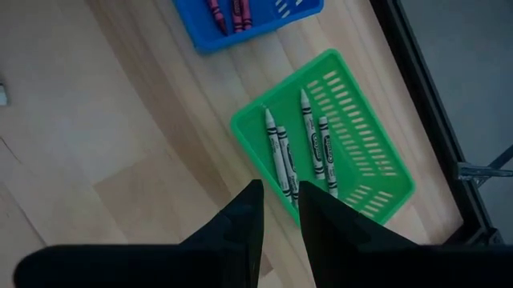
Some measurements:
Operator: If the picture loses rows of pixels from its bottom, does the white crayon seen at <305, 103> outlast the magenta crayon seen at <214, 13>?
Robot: No
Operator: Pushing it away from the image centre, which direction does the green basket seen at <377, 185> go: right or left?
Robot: Right
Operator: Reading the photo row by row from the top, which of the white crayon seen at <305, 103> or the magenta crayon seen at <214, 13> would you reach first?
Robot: The magenta crayon
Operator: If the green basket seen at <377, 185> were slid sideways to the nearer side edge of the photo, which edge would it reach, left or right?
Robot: Right
